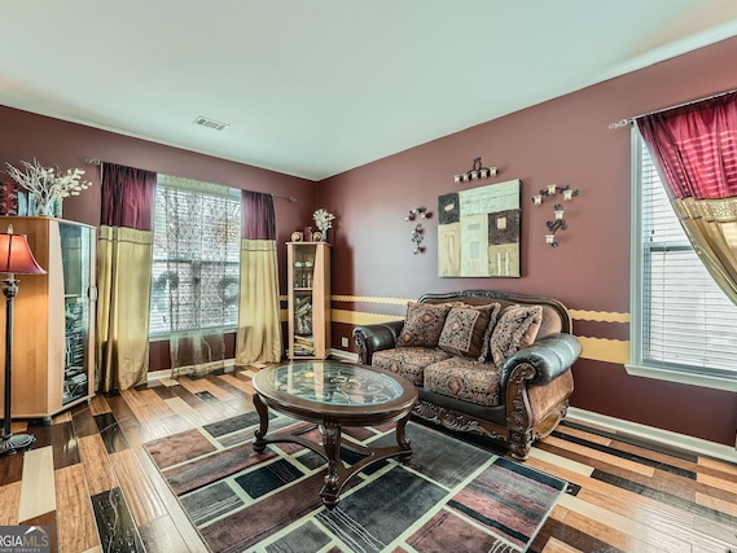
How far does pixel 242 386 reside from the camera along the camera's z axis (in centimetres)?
373

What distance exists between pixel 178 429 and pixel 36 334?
1.38 m

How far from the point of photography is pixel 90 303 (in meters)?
3.41

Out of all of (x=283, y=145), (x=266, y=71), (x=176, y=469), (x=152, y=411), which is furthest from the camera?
(x=283, y=145)

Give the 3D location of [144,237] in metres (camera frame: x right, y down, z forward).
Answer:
(-2.33, -0.40, 3.84)

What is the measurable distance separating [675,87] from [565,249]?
125cm

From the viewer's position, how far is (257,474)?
6.84 ft

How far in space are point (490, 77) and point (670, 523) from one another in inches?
112

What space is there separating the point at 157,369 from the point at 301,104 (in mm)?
3172

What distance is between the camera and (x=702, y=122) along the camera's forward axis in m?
2.18

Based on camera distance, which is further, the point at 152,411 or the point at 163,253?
the point at 163,253

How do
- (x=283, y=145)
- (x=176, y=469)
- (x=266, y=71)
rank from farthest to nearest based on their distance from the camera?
(x=283, y=145) → (x=266, y=71) → (x=176, y=469)

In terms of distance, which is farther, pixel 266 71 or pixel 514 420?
pixel 266 71

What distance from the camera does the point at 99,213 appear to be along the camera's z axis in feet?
11.9

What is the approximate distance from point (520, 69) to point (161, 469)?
3.49m

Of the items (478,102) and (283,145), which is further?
(283,145)

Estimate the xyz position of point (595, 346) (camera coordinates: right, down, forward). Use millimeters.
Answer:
(1731, 533, 2672)

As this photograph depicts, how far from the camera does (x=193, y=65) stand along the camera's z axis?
8.35 feet

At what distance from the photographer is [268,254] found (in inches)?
186

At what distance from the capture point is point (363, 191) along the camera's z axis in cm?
464

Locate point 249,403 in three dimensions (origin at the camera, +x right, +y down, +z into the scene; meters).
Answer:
(-1.05, 1.13, 3.24)

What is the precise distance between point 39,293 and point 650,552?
4.16 meters

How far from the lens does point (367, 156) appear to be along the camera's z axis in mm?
4355
